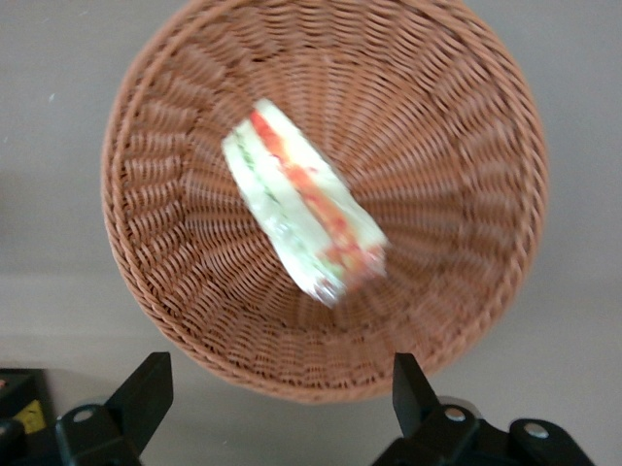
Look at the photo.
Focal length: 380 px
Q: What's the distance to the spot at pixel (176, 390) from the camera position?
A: Roughly 35.5 cm from the viewpoint.
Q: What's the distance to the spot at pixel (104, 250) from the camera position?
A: Roughly 32.6 cm from the viewpoint.
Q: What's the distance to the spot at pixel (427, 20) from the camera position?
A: Roughly 22.6 cm from the viewpoint.
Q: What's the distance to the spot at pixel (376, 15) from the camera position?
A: Roughly 23.8 cm from the viewpoint.
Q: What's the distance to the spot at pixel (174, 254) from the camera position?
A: Roughly 29.4 cm from the viewpoint.
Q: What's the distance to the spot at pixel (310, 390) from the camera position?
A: Roughly 27.6 cm from the viewpoint.
